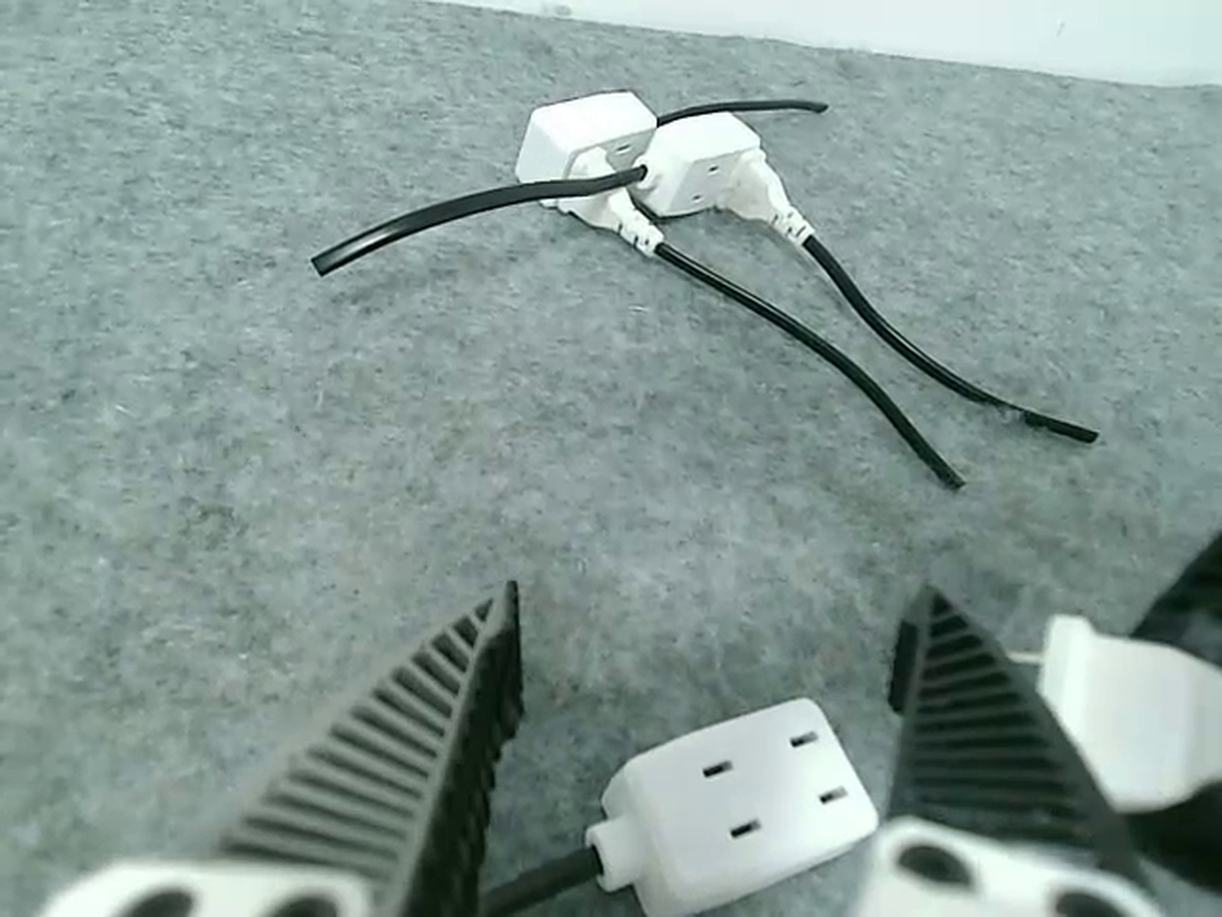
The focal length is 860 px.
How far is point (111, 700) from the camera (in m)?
0.168
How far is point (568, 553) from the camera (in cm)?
21.9
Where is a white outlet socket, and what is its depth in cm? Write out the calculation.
Pixel: (736, 805)
Edges: (602, 863), (848, 758)
Size in pixels = sqrt((848 - 602)^2 + (863 - 758)^2) = 267 px
True size: about 5.6 cm
Depth = focal length * true size / size in pixels = 860 * 5.6 / 267 = 18.0 cm
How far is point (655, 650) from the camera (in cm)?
20.8
